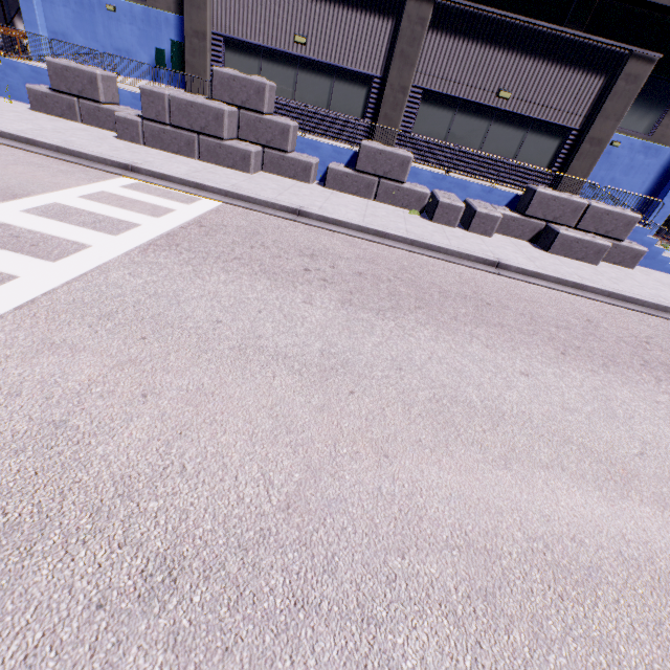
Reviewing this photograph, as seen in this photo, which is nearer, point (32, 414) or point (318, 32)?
point (32, 414)

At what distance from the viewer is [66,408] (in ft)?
10.5

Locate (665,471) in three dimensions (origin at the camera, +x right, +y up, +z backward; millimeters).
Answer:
(4256, -1760, -4316)

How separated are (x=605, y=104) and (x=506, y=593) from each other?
55.1ft

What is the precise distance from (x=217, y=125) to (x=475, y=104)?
32.4ft

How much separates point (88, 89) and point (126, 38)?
494 inches

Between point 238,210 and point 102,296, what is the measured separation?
5.33m

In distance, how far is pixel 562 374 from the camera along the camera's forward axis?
19.0ft

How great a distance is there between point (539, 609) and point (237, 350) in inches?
155

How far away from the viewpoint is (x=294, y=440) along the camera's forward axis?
3467 millimetres

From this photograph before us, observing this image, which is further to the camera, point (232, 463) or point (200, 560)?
point (232, 463)

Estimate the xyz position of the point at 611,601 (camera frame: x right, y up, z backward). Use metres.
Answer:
(2.35, -2.26, -2.84)

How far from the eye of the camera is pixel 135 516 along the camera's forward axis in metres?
2.58

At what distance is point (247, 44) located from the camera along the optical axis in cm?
1308

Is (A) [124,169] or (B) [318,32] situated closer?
(A) [124,169]

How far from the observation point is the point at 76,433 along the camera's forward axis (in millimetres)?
3012

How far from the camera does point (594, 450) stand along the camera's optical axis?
4348 millimetres

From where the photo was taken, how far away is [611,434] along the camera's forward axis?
4695 millimetres

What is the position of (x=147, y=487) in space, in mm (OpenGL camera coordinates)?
(-1554, -1259, -2770)

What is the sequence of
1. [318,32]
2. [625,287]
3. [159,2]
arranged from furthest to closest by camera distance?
1. [159,2]
2. [318,32]
3. [625,287]

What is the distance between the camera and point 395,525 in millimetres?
2967

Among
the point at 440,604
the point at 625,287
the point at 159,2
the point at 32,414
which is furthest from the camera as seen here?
the point at 159,2

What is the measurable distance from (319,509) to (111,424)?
2.10 metres
